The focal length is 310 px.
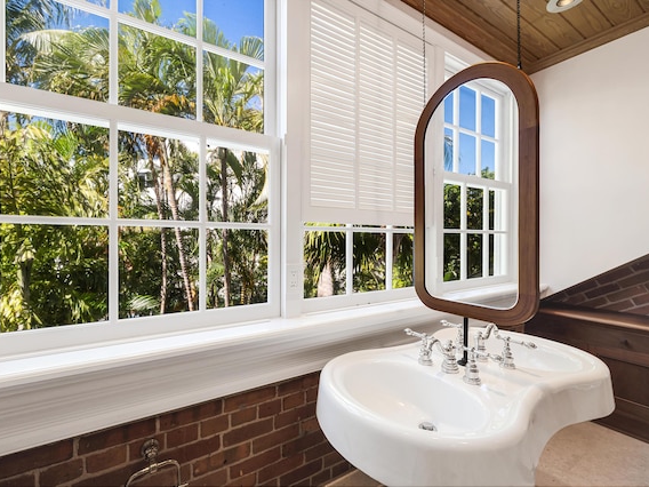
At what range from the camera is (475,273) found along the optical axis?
125 cm

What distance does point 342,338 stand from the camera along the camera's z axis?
1305 mm

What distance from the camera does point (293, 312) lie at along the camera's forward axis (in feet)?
4.35

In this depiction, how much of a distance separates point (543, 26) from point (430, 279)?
158cm

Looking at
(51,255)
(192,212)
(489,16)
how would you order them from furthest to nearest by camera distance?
(192,212), (51,255), (489,16)

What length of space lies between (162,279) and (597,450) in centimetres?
281

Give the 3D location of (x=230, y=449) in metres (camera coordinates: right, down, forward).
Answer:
(-0.34, 0.75, 1.12)

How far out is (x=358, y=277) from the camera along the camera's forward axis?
9.35 feet

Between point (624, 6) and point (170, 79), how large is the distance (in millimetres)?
2769

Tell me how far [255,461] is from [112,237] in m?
0.97

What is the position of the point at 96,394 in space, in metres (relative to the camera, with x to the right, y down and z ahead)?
(-0.64, 0.42, 0.85)

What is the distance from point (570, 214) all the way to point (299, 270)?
147 centimetres

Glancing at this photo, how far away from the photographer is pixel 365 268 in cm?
282

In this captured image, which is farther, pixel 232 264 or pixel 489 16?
pixel 232 264

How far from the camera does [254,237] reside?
9.62ft

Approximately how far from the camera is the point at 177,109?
2.50 meters

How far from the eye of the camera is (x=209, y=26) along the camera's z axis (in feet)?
5.25

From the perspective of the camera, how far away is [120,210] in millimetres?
2371

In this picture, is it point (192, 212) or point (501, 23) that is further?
point (192, 212)

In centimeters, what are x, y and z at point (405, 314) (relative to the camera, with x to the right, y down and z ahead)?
(38, 34, 149)

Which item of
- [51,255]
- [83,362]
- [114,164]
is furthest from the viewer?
[51,255]

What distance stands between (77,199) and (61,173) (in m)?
0.21

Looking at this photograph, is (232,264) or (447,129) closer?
(447,129)
